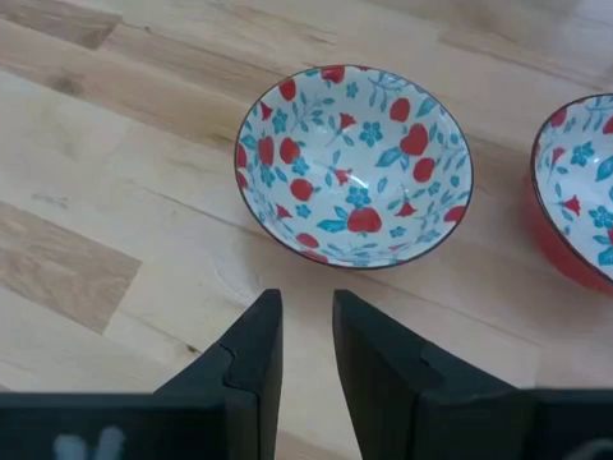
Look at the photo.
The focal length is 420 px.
Prompt: Determine whether the surface at (562, 357) or the surface at (235, 359) is closer to the camera.
Response: The surface at (235, 359).

Prompt: What's the straight distance from the surface at (410, 401) over to the surface at (345, 90)? Use inches. Say it as you would aloud.
Response: Eight inches.

Prompt: How far is the surface at (63, 102) to the surface at (235, 359)? Use inches. Say it as you would aloud.
Response: Eleven inches.

Prompt: How distant is the surface at (510, 179) from the surface at (385, 330)? Use inches. Say it as you would aloud.
Response: Nine inches.

Prompt: Need depth of the surface at (385, 330) from the camera. Use inches. Say it as you would aloud.
Response: Three inches.

